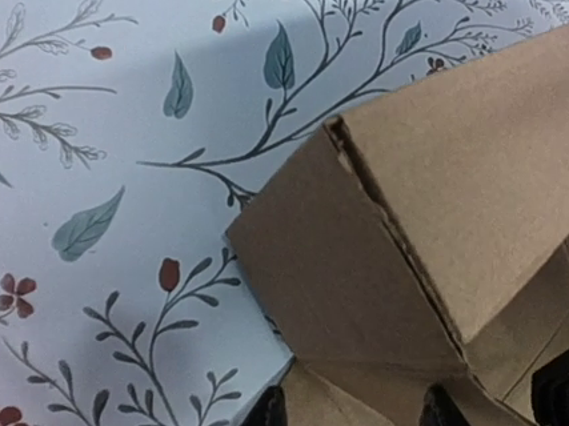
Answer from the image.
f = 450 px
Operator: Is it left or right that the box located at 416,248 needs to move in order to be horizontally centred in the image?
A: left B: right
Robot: A
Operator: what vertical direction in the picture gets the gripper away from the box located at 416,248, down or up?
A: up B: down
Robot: B
